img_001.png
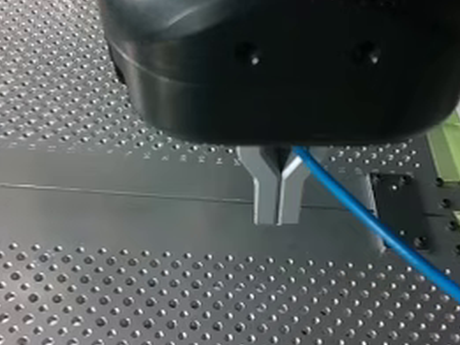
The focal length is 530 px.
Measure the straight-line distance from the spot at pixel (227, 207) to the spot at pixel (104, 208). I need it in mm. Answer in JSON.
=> {"result_mm": 124}
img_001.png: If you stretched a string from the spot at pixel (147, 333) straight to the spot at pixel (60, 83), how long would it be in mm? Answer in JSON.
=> {"result_mm": 333}
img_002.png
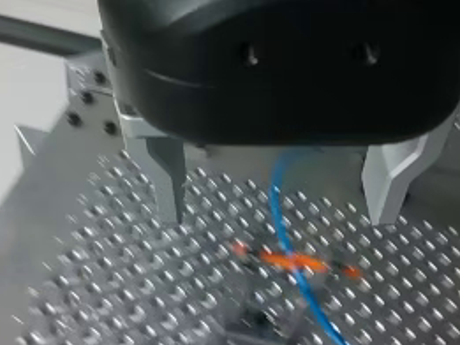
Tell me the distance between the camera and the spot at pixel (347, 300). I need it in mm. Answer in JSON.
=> {"result_mm": 351}
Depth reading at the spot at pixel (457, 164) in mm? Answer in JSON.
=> {"result_mm": 469}
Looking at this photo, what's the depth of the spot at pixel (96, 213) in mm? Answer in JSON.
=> {"result_mm": 370}
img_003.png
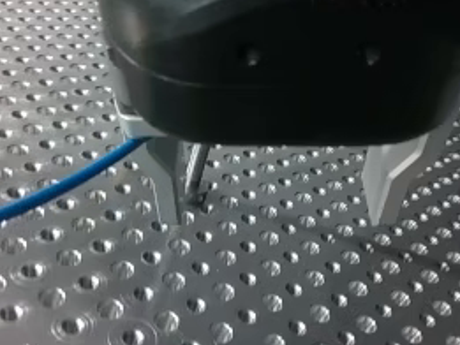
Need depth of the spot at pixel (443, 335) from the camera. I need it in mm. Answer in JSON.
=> {"result_mm": 223}
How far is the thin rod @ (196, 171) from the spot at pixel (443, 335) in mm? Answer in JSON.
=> {"result_mm": 128}
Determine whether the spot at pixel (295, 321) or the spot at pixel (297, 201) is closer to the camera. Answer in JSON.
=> {"result": "spot at pixel (295, 321)"}
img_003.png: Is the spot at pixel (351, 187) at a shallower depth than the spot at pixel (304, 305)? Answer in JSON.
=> {"result": false}
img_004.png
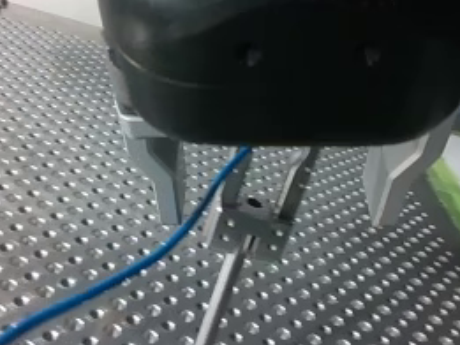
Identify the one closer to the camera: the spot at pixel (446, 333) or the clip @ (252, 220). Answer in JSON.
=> {"result": "clip @ (252, 220)"}
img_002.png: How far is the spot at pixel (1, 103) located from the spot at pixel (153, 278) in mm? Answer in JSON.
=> {"result_mm": 1277}
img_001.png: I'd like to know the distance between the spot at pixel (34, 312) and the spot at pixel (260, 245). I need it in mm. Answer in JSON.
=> {"result_mm": 214}
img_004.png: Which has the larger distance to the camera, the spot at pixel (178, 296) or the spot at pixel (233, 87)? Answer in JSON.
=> {"result": "spot at pixel (178, 296)"}
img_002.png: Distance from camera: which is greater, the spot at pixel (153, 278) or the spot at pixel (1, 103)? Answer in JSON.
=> {"result": "spot at pixel (1, 103)"}
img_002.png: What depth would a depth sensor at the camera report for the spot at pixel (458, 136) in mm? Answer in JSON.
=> {"result_mm": 499}
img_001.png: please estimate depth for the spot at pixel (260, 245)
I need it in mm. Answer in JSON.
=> {"result_mm": 529}
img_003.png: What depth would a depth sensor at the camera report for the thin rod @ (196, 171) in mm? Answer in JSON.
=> {"result_mm": 246}
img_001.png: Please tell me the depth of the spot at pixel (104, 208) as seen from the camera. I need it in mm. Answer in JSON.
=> {"result_mm": 536}
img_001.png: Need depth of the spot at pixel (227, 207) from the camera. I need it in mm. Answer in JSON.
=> {"result_mm": 554}
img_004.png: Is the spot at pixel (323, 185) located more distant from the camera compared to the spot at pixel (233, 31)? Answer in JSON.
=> {"result": true}
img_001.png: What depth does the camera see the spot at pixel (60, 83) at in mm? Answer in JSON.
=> {"result_mm": 643}
